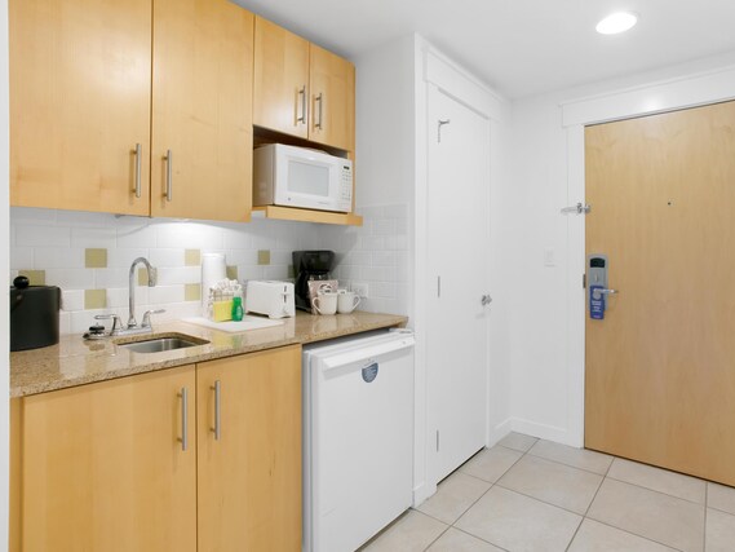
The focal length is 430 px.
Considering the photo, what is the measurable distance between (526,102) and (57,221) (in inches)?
110

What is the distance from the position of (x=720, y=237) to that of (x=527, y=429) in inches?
65.6

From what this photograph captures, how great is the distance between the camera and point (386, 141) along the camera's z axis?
2.25m

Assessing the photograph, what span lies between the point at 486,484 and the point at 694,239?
1.78 meters

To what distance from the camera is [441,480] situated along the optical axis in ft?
7.73

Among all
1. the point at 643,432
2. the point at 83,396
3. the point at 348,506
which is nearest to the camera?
the point at 83,396

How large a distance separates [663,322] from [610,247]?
1.71 feet

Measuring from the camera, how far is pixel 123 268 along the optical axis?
1875mm

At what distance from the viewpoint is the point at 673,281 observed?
7.98 ft

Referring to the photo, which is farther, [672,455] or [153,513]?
[672,455]

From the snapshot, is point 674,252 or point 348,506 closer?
point 348,506

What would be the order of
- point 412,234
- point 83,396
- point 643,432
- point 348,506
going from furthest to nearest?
point 643,432 > point 412,234 > point 348,506 > point 83,396

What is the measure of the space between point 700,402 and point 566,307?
0.87 m

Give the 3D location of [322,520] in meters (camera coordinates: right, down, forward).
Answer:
(-0.17, 0.93, 1.66)

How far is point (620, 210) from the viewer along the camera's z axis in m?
2.58

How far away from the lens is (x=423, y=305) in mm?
2220

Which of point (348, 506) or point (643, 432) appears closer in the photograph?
point (348, 506)

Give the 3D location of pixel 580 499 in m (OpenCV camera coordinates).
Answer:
(1.09, 1.14, 2.18)

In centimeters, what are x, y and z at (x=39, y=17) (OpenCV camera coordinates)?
(-99, -78, 133)

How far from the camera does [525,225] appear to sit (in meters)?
2.99

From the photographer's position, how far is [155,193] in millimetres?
1599

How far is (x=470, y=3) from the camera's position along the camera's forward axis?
6.21 feet

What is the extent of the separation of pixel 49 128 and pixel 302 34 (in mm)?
1295
